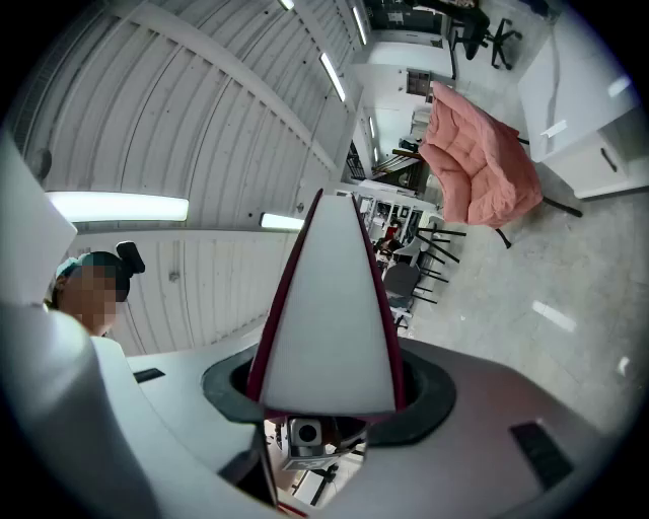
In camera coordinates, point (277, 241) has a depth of 2.87 m.
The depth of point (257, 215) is 2.23 m.
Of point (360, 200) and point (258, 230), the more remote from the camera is point (360, 200).
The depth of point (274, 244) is 2.83 m.
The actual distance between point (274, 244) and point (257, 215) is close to 0.73 m.
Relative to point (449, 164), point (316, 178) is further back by 2.63 m.
